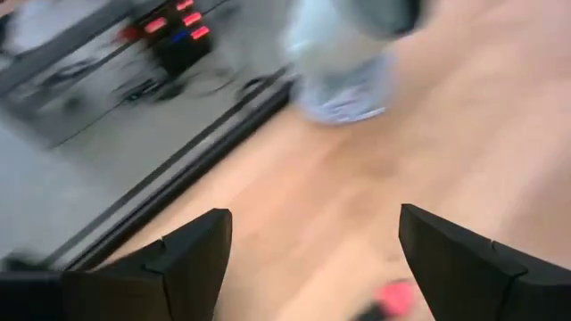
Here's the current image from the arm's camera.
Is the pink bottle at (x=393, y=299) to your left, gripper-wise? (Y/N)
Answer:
N
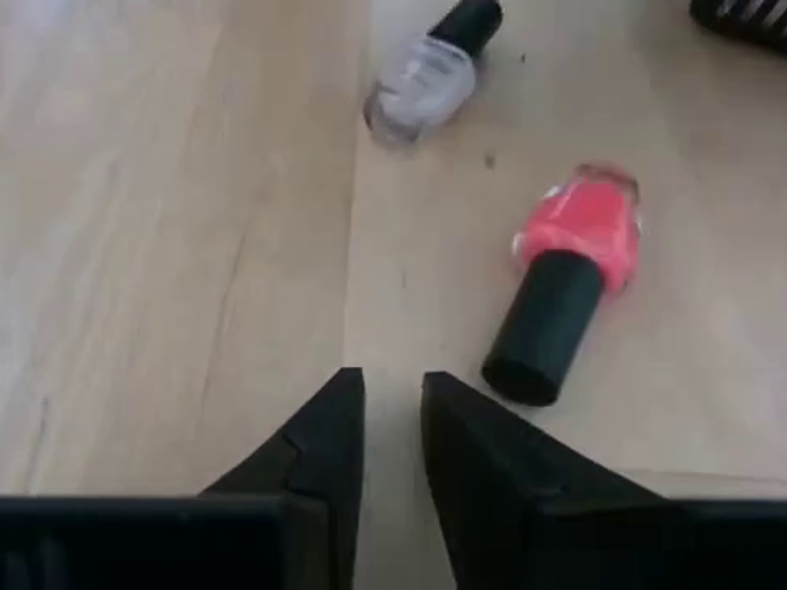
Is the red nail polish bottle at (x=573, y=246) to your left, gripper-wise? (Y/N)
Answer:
N
